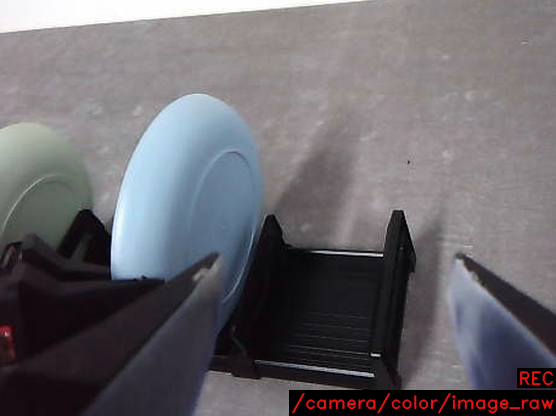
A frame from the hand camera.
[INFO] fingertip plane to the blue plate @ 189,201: 17.7cm
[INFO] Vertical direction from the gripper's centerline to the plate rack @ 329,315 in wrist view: Down
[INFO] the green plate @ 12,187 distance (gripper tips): 37.1cm
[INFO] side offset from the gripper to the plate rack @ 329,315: Left 0.7cm
